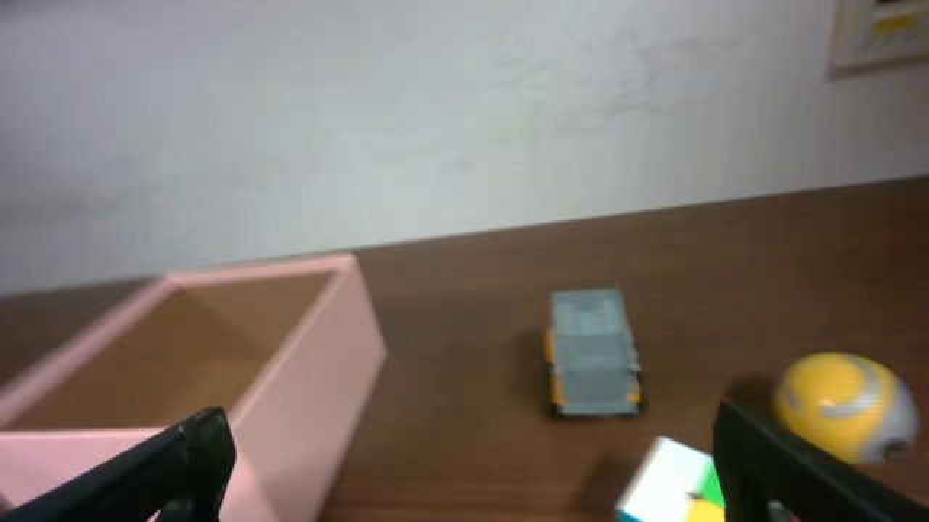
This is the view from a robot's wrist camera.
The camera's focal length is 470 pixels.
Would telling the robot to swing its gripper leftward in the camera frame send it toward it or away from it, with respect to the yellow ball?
Away from it
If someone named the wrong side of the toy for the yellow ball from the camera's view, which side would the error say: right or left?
Left
